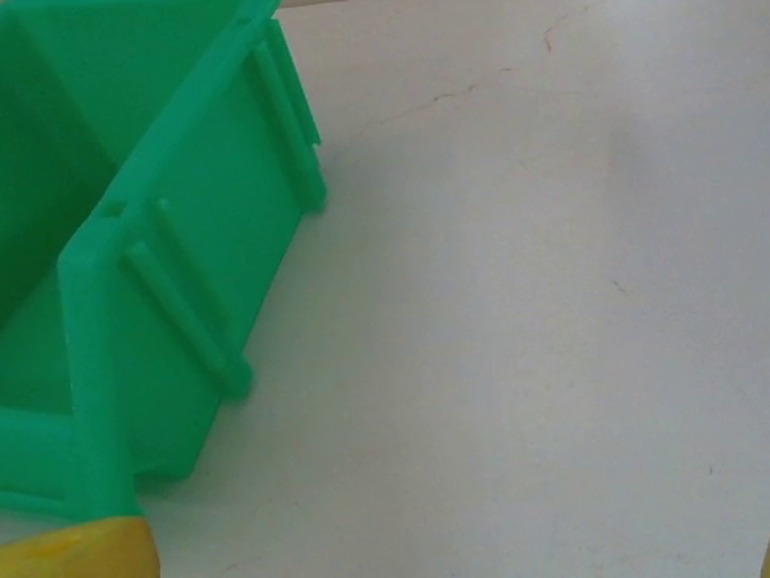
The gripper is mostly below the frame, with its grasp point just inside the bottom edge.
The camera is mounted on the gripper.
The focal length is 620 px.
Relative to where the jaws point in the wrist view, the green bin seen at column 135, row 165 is 4.1 centimetres up.
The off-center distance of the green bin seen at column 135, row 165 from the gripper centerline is 8.0 centimetres left.
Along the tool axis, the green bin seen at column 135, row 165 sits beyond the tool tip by 8.3 centimetres.
